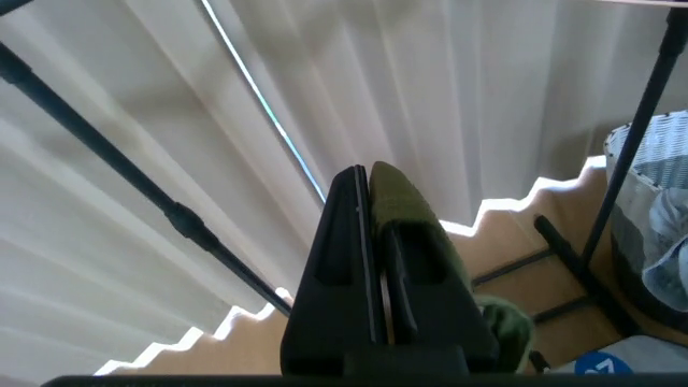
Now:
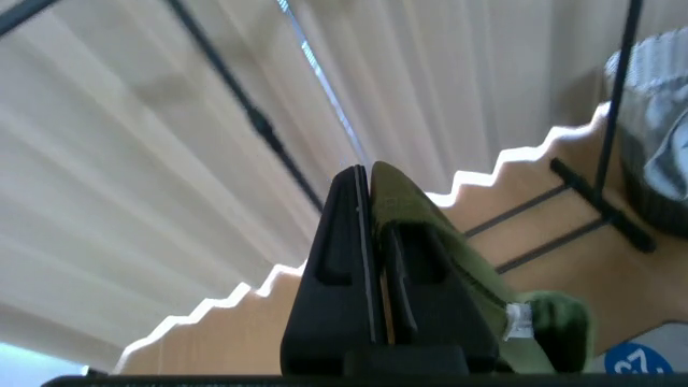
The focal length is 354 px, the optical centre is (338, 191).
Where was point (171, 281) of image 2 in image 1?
[110, 326]
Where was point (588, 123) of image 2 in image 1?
[576, 176]
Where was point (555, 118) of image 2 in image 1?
[542, 171]
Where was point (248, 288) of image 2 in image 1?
[201, 333]
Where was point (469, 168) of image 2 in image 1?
[449, 218]
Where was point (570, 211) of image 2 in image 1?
[553, 282]
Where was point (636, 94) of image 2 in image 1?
[640, 181]
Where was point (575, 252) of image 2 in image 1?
[556, 328]
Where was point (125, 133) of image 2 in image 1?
[39, 184]
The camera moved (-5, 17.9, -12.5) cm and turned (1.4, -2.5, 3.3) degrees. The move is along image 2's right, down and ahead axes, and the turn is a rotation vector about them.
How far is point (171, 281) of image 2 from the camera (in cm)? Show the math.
Same point in image 1: (110, 326)
Lens distortion: small
With the camera's turn undone = (110, 326) rotated by (-1.4, 2.5, -3.3) degrees = (137, 345)
Shift in y = 345 - 281 = 64 px
Pixels from centre = 345 - 191 = 154 px
Depth = (focal length * move down - pixels from centre * move ahead) / shift = (354 * 17.9 - 154 * (-12.5)) / 64 = (6336.6 - (-1925)) / 64 = 8261.6 / 64 = 129.1 cm
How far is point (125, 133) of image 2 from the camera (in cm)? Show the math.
Same point in image 1: (39, 184)
Lens distortion: small
With the camera's turn undone = (39, 184) rotated by (-1.4, 2.5, -3.3) degrees = (65, 209)
Shift in y = 209 - 133 = 76 px
Pixels from centre = 209 - 191 = 18 px
Depth = (focal length * move down - pixels from centre * move ahead) / shift = (354 * 17.9 - 18 * (-12.5)) / 76 = (6336.6 - (-225)) / 76 = 6561.6 / 76 = 86.3 cm
